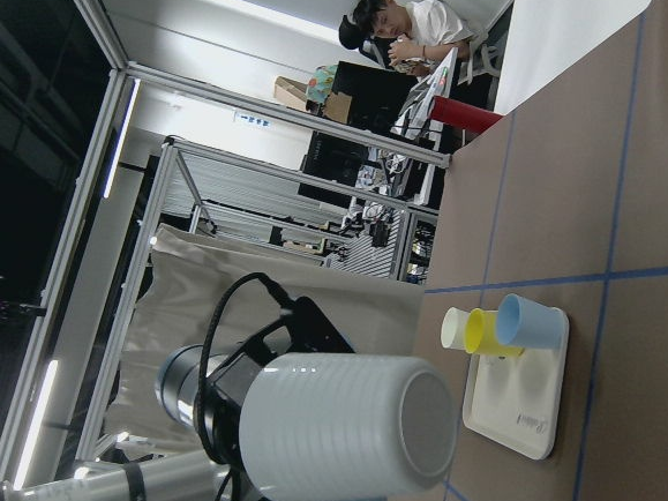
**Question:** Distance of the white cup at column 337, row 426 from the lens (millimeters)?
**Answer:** Somewhere near 282 mm.

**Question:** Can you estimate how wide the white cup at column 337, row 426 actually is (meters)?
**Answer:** Probably around 0.078 m.

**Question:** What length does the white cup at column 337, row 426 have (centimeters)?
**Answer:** Best guess, 13.0 cm.

